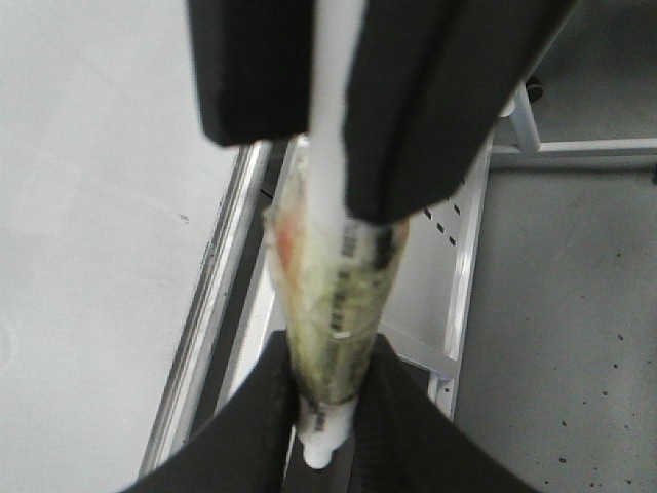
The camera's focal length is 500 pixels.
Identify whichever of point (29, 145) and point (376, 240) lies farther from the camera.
point (29, 145)

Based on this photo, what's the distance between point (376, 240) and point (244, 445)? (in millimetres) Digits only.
34

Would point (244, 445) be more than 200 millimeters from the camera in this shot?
No

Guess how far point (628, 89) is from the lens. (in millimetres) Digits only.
959

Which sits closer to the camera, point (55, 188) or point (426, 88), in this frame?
point (426, 88)

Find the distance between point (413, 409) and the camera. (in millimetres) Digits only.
81

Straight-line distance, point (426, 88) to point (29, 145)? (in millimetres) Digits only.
163

